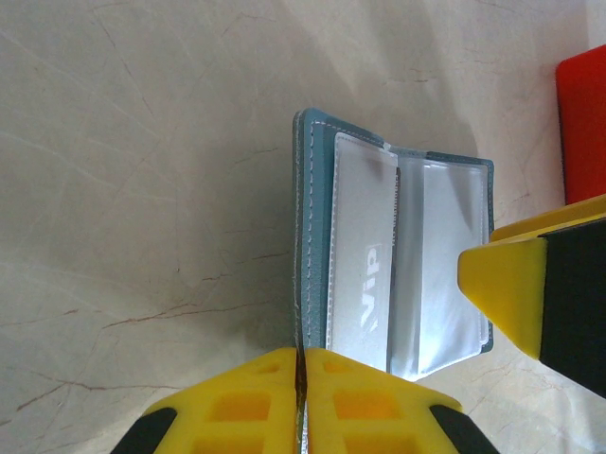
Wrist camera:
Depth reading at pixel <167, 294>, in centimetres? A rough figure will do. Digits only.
10
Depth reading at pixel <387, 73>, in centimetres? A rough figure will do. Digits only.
15
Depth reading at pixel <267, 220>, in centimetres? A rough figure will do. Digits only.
12
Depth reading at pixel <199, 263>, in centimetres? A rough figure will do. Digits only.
11
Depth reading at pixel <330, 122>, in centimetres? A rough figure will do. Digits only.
10
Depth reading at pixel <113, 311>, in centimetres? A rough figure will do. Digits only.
10
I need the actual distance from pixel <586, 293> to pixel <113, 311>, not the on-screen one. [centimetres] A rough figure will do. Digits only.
12
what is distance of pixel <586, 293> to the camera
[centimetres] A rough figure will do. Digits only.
9
